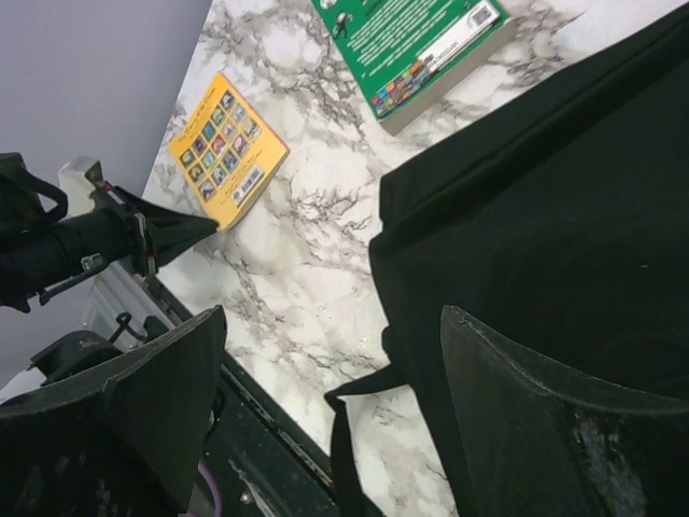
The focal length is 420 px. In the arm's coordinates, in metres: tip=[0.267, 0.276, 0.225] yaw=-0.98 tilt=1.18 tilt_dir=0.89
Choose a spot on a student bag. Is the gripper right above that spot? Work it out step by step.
Student bag: at (560, 215)
Spot straight below the gripper: (504, 334)
Gap right in the picture ~ 0.058 m
Gap up in the picture ~ 0.060 m
Picture right, in the arm's axes = (cos(yaw), sin(yaw)) = (cos(-0.98), sin(-0.98)) = (0.557, -0.830)
Picture up, in the arm's axes = (-sin(yaw), cos(yaw)) = (0.830, 0.557)
Move = gap right * picture right + gap up * picture up = 0.058 * (0.557, -0.830) + 0.060 * (0.830, 0.557) = (0.082, -0.015) m
New position = tip + move = (0.267, 0.276) + (0.082, -0.015) = (0.349, 0.261) m
Length of the move = sqrt(0.082**2 + (-0.015)**2) = 0.083 m
Lined up (within 0.02 m)? 0.083 >= 0.02, so no
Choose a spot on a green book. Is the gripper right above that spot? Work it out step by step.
Green book: at (415, 44)
Spot straight below the gripper: (504, 334)
Gap right in the picture ~ -0.043 m
Gap up in the picture ~ 0.249 m
Picture right, in the arm's axes = (cos(yaw), sin(yaw)) = (cos(-0.98), sin(-0.98)) = (0.557, -0.830)
Picture up, in the arm's axes = (-sin(yaw), cos(yaw)) = (0.830, 0.557)
Move = gap right * picture right + gap up * picture up = -0.043 * (0.557, -0.830) + 0.249 * (0.830, 0.557) = (0.183, 0.174) m
New position = tip + move = (0.267, 0.276) + (0.183, 0.174) = (0.450, 0.450) m
Length of the move = sqrt(0.183**2 + 0.174**2) = 0.253 m
Lined up (within 0.02 m)? 0.253 >= 0.02, so no
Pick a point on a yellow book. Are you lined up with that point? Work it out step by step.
Yellow book: at (227, 145)
Spot straight below the gripper: (504, 334)
Gap right in the picture ~ -0.315 m
Gap up in the picture ~ 0.247 m
Picture right, in the arm's axes = (cos(yaw), sin(yaw)) = (cos(-0.98), sin(-0.98)) = (0.557, -0.830)
Picture up, in the arm's axes = (-sin(yaw), cos(yaw)) = (0.830, 0.557)
Move = gap right * picture right + gap up * picture up = -0.315 * (0.557, -0.830) + 0.247 * (0.830, 0.557) = (0.030, 0.399) m
New position = tip + move = (0.267, 0.276) + (0.030, 0.399) = (0.297, 0.675) m
Length of the move = sqrt(0.030**2 + 0.399**2) = 0.400 m
Lined up (within 0.02 m)? 0.400 >= 0.02, so no
